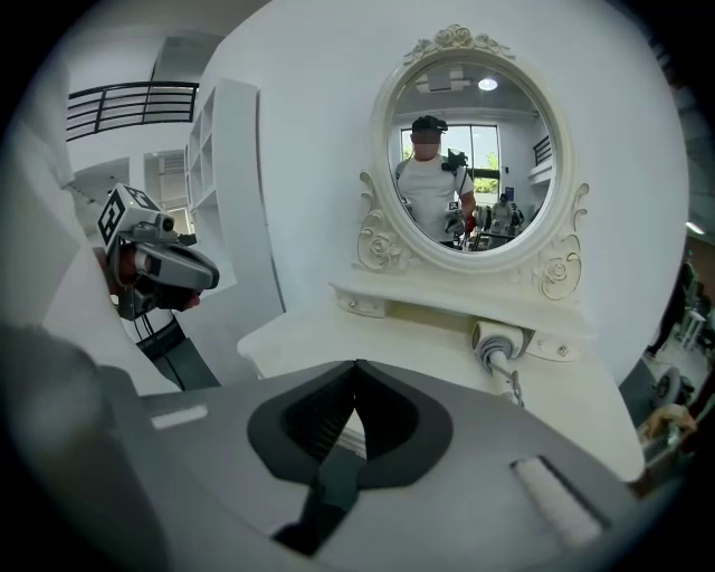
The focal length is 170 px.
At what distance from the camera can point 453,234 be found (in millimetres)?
433

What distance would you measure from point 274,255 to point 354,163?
0.739 metres

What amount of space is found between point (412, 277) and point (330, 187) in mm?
468

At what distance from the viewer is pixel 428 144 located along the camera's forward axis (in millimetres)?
375

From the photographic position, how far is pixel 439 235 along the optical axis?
453 mm

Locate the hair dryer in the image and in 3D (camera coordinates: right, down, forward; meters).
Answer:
(499, 339), at (0.300, 0.118, 0.282)

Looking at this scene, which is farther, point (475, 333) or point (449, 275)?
point (449, 275)

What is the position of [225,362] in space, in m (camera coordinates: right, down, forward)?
(-0.835, 0.504, 0.848)

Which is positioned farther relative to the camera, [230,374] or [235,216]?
[230,374]

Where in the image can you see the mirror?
(469, 151)

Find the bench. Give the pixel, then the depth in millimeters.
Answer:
(380,336), 429 millimeters

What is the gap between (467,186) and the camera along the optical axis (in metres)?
0.372

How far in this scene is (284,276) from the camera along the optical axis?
100.9 cm

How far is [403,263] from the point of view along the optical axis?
51.4cm

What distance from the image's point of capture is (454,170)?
0.374m

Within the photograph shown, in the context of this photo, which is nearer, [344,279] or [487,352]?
[487,352]

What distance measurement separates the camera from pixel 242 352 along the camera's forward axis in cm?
39.0

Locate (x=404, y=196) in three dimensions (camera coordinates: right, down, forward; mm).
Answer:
(143, -260, 459)

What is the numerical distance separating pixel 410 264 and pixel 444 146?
35.8cm

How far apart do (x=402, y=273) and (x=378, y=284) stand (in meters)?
0.094
